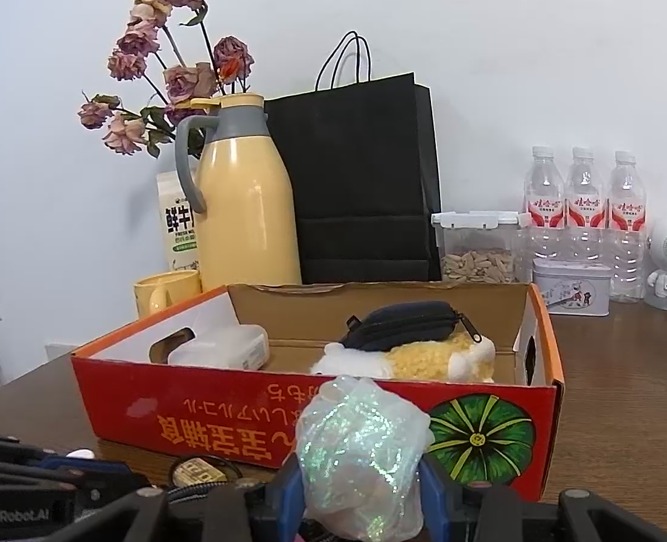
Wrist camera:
**Question:** farther from camera: the surface at (x=535, y=303) or the surface at (x=503, y=49)?
**Answer:** surface at (x=503, y=49)

**Question:** Is it the surface at (x=582, y=437) or the surface at (x=302, y=18) that's closer to the camera?
**Answer:** surface at (x=582, y=437)

**Question:** For the surface at (x=463, y=93) and the surface at (x=237, y=291), which is farther from the camera?
**Answer:** surface at (x=463, y=93)

**Question:** At what distance from the camera does the surface at (x=52, y=198) appear (cm)? Leave out the unit.
**Answer:** 110.5

**Question:** What's the 3D distance the surface at (x=463, y=93) to the surface at (x=535, y=303) (cm)? Leave out the unit.
**Answer:** 45.8

